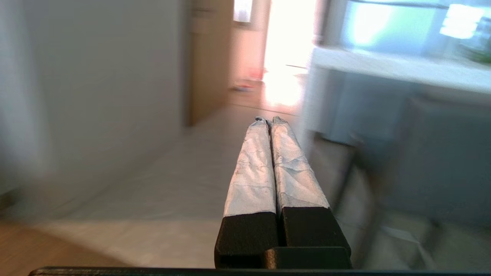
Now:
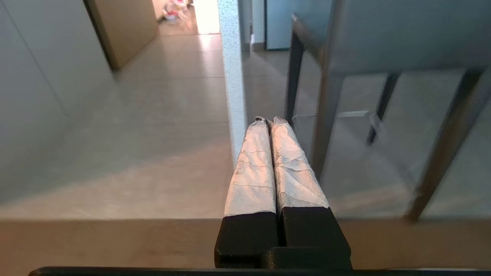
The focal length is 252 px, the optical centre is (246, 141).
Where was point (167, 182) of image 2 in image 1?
[202, 247]
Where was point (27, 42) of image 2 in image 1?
[134, 98]
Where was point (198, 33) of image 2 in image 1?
[264, 109]
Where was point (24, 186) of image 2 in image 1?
[88, 211]
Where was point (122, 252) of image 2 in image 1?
out of view
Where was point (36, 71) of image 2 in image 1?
[131, 120]
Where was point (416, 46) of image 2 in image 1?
[467, 205]
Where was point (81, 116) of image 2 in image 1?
[148, 160]
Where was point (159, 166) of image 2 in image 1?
[199, 228]
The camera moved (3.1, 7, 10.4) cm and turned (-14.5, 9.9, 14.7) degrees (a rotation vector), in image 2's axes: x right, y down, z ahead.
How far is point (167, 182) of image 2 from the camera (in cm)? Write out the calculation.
Same point in image 1: (202, 247)
Lens distortion: small
With the camera's turn undone = (202, 247) rotated by (14.5, -9.9, -14.7) degrees = (181, 193)
Disparity in x = 181 - 167 = 14 px
Pixels from centre = 181 - 246 = -65 px
Depth = (focal length * move right - pixels from centre * move ahead) / disparity = (252 * 3.1 - (-65) * 10.4) / 14 = (781.2 - (-676)) / 14 = 1457.2 / 14 = 104.1 cm
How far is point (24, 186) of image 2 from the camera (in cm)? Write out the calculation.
Same point in image 1: (88, 211)
Lens distortion: small
With the camera's turn undone = (88, 211) rotated by (14.5, -9.9, -14.7) degrees = (50, 196)
Disparity in x = 50 - 24 = 26 px
Pixels from centre = 50 - 246 = -196 px
Depth = (focal length * move right - pixels from centre * move ahead) / disparity = (252 * 3.1 - (-196) * 10.4) / 26 = (781.2 - (-2038.4)) / 26 = 2819.6 / 26 = 108.4 cm
